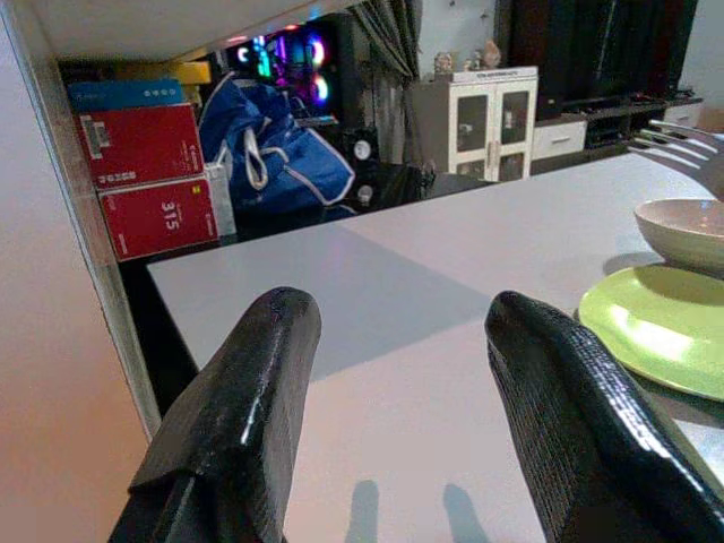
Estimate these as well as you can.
Compare the depth of the point at (x=286, y=437) and the point at (x=281, y=177). Which is farther?
a) the point at (x=281, y=177)
b) the point at (x=286, y=437)
a)
From this vantage point, how far off is the point at (x=421, y=178)?
a) 1025 mm
b) 1537 mm
a)
the point at (x=519, y=281) further than 1000 mm from cam
a) Yes
b) No
b)
Camera-to-point at (x=264, y=212) range?
a) 1503 mm
b) 2747 mm
c) 5022 mm
d) 822 mm
d)
